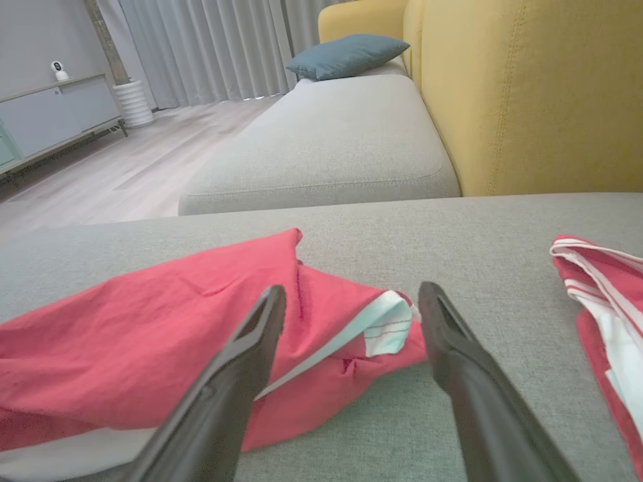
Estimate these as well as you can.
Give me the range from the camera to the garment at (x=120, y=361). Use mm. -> 182 millimetres
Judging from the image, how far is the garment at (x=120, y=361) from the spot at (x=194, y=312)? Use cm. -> 4.7 centimetres
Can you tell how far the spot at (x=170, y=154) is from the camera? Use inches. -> 89.7 inches
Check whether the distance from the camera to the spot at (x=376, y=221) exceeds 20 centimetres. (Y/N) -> Y
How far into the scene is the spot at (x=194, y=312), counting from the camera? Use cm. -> 19.0 centimetres
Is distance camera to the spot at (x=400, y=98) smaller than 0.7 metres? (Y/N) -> N
